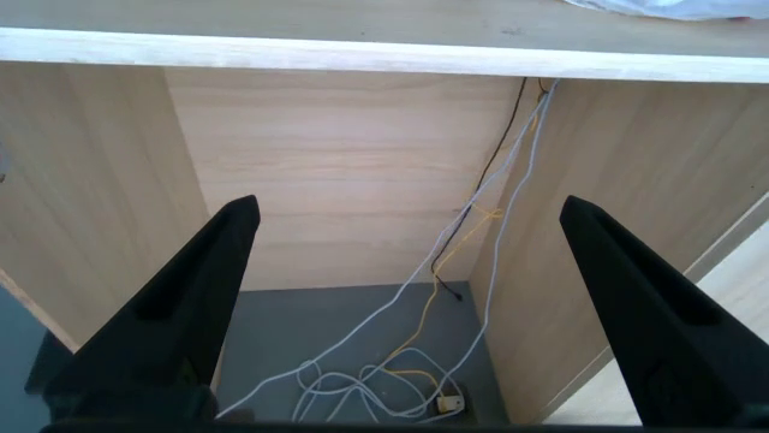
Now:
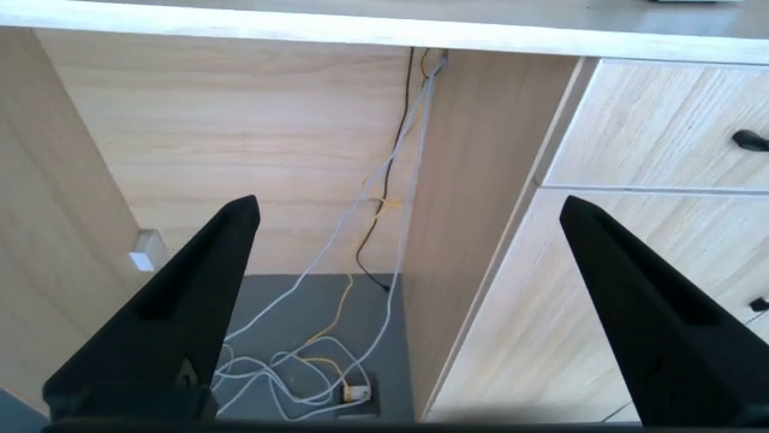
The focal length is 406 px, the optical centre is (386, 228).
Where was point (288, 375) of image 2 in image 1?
[380, 389]
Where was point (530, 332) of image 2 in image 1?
hidden
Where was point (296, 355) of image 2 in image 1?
[383, 368]
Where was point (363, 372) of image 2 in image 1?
[453, 382]
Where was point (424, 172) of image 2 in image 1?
[525, 182]
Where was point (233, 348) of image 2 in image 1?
[319, 364]
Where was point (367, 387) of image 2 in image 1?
[459, 398]
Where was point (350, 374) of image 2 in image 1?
[443, 386]
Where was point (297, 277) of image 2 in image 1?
[368, 289]
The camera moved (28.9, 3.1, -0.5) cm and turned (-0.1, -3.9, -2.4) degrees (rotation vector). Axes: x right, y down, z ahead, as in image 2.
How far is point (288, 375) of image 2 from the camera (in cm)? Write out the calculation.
Same point in image 1: (380, 389)
Lens distortion: small
Corrected for the turn = (380, 389) rotated by (0.1, 3.9, 2.4) degrees = (401, 388)
Disparity in x = 401 - 288 = 113 px
Pixels from centre = 401 - 386 = 15 px
Depth = (focal length × move right - pixels from centre × move ahead) / disparity = (406 × 28.9 - 15 × (-0.5)) / 113 = (11733.4 - (-7.5)) / 113 = 11740.9 / 113 = 103.9 cm
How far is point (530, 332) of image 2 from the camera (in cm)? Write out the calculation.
Same point in image 1: hidden, so can't triangulate
Depth ≈ 58.3 cm
